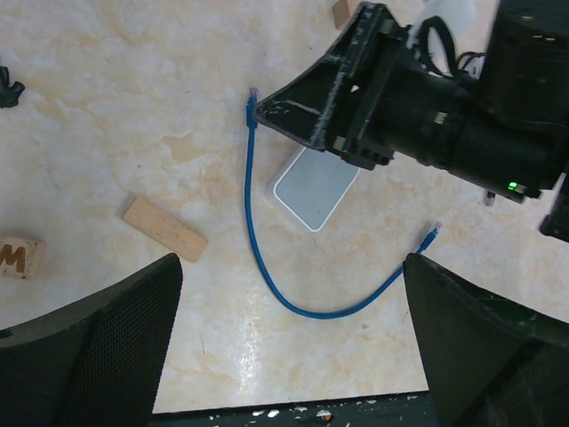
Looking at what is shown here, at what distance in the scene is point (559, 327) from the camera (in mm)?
78

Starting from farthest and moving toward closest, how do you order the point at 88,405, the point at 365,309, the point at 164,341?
the point at 365,309
the point at 164,341
the point at 88,405

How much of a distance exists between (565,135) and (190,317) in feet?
1.041

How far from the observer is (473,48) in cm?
59.5

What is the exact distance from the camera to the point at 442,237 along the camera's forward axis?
0.519 metres

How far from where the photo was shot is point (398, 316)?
0.471 meters

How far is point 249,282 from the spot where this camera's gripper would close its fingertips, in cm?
24.9

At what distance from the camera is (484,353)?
8.6 centimetres

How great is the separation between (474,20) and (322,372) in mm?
580

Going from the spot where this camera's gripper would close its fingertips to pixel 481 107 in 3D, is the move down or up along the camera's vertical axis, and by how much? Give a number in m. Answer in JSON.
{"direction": "up", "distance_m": 0.077}

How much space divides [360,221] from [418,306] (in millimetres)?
333

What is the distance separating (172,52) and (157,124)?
76 millimetres

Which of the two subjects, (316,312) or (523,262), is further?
(523,262)

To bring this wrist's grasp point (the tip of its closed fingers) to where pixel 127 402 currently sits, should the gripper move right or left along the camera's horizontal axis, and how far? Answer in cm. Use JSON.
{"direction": "left", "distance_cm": 4.5}

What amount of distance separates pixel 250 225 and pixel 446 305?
0.296 meters

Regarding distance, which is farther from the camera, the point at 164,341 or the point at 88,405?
the point at 164,341

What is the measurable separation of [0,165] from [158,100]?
0.140m

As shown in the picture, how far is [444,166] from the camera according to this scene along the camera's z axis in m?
0.244

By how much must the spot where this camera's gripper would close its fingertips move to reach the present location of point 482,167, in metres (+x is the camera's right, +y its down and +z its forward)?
(0.114, -0.047, 0.075)

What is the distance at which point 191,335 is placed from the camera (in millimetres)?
359

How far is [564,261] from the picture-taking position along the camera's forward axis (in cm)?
64.7

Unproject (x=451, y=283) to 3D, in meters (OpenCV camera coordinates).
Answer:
(0.048, 0.020, 0.108)

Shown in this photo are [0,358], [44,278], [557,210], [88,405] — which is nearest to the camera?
[0,358]

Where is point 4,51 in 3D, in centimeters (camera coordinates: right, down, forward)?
(-22.9, -13.3, 31.6)

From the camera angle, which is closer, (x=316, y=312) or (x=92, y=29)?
(x=92, y=29)

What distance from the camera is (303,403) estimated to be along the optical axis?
0.403 meters

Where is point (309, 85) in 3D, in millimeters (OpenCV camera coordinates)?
(19, -95, 286)
